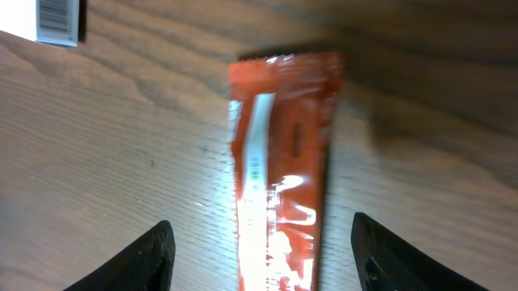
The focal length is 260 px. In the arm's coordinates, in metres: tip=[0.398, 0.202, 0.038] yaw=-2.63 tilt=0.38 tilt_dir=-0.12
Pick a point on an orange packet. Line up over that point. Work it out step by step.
Orange packet: at (285, 85)
Going straight down, the gripper lands at: (275, 208)
Gap right in the picture ≈ 0.002 m
Gap up in the picture ≈ 0.055 m
Picture right, in the arm's axes = (cos(yaw), sin(yaw)) = (cos(-2.63), sin(-2.63)) = (-0.872, -0.490)
Picture up, in the arm's axes = (-sin(yaw), cos(yaw)) = (0.490, -0.872)
Move = gap right × picture right + gap up × picture up = 0.002 × (-0.872, -0.490) + 0.055 × (0.490, -0.872) = (0.025, -0.049) m
New position = tip + move = (0.398, 0.202) + (0.025, -0.049) = (0.423, 0.153) m
Distance to move = √(0.025² + (-0.049)²) = 0.055 m
Lined up already (within 0.02 m)? 0.055 ≥ 0.02, so no
